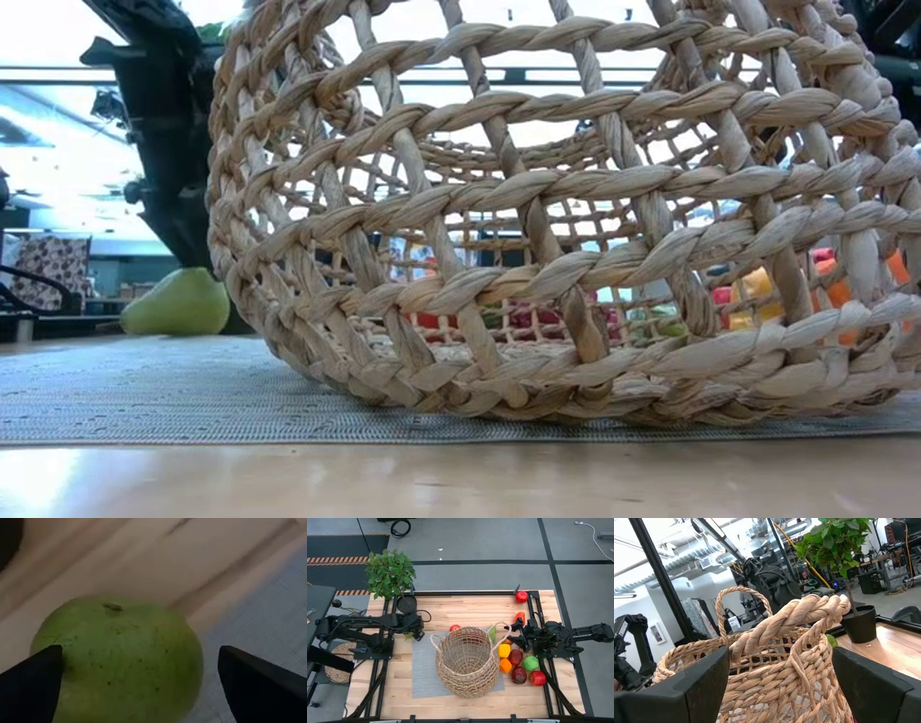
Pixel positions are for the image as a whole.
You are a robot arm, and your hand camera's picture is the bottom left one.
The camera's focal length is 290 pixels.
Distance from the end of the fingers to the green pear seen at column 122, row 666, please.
0.9 cm
